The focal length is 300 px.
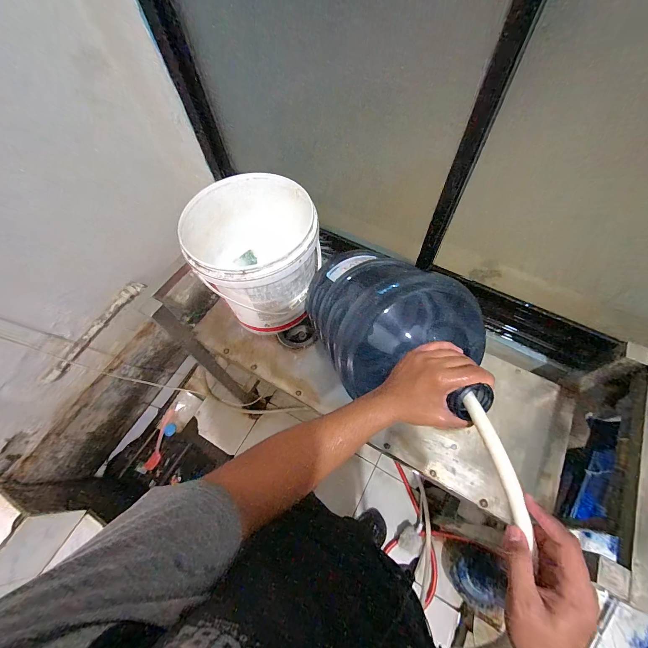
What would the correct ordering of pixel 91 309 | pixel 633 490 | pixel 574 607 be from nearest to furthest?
1. pixel 574 607
2. pixel 633 490
3. pixel 91 309

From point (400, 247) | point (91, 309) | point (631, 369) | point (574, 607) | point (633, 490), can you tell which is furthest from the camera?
point (91, 309)

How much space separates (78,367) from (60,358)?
2.93 inches

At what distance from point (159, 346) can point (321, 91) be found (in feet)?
3.603

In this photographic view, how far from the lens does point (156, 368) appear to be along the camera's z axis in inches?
51.10

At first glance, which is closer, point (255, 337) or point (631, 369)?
point (631, 369)

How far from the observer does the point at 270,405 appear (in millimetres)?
1466

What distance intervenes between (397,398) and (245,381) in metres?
1.114

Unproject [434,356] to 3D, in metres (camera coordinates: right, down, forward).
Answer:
(0.144, 0.042, 0.389)

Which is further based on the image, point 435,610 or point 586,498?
point 435,610

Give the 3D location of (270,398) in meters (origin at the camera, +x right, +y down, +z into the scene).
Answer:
(-0.260, 0.365, 1.467)

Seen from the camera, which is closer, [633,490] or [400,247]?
[633,490]

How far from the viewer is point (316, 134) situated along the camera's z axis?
2.313ft

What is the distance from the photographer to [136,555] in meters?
0.231

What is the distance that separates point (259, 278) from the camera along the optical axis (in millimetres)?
621

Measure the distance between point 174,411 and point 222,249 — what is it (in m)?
0.995

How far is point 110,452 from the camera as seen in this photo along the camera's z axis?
1.250 m

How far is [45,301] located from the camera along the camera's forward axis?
2.915 ft

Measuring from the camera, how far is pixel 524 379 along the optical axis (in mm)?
778

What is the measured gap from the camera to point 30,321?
34.08 inches

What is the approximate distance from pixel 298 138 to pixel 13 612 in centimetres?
84.4

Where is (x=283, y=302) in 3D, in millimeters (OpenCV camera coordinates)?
(-102, -53, 744)

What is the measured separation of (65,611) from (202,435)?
1.343 metres
